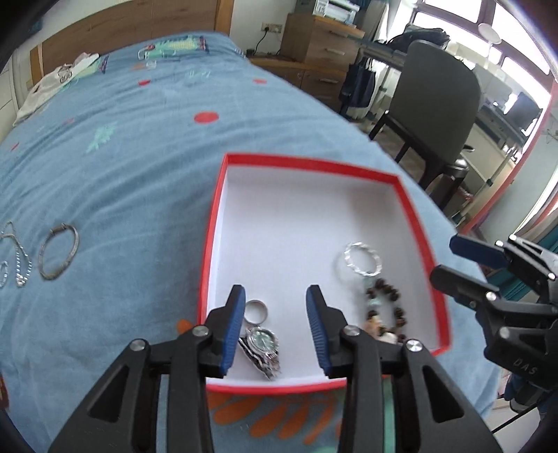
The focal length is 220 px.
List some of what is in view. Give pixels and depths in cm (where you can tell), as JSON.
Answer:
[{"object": "chain", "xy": [19, 258]}, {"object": "watch", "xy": [263, 343], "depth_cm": 14.2}, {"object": "red box", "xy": [398, 181], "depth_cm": 21.9}, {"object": "bed", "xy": [122, 157], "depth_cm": 22.9}, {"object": "plain ring", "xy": [255, 311]}, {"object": "bangle", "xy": [58, 252]}]

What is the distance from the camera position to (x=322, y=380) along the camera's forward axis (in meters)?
0.130

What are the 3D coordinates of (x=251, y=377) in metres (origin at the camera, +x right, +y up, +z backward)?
(-0.018, -0.103, -0.130)

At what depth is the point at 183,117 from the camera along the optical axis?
0.307 m

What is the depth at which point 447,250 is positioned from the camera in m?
0.230

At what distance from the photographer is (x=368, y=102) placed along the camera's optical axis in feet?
4.315

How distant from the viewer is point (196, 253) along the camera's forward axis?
0.577 ft

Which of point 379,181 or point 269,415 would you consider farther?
point 379,181

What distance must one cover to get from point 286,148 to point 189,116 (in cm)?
18.9

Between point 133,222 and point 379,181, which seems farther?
point 379,181

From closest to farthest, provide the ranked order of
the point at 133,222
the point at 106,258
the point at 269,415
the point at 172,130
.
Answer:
1. the point at 269,415
2. the point at 106,258
3. the point at 133,222
4. the point at 172,130

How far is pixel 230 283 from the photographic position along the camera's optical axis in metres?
0.168

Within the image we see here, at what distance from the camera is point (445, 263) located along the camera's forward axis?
0.215 m

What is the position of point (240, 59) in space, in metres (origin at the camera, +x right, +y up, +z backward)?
(-0.170, 0.834, -0.752)

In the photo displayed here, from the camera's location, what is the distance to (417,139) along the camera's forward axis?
27.04 inches

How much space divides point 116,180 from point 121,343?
0.622 feet

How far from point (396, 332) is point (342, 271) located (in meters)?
0.080

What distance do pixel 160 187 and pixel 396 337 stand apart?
0.279 m
